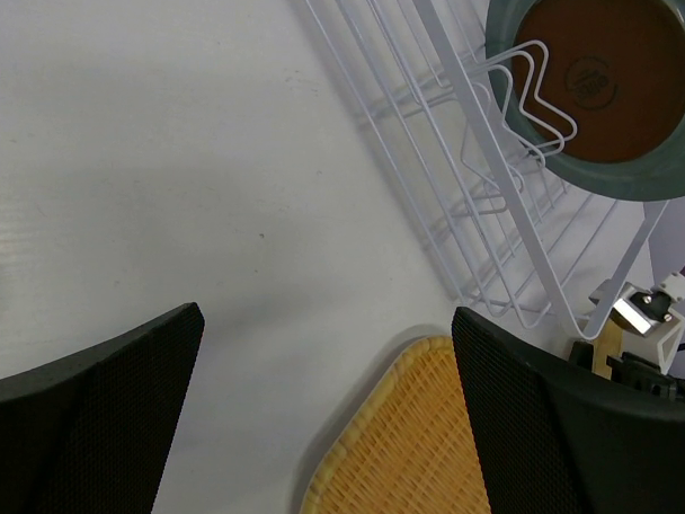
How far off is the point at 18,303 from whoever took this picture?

19.7 cm

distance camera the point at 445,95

37.6 cm

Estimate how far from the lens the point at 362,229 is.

31.6 cm

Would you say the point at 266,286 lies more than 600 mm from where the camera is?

no

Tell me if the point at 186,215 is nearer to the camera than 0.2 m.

no

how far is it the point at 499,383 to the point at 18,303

20.7 cm

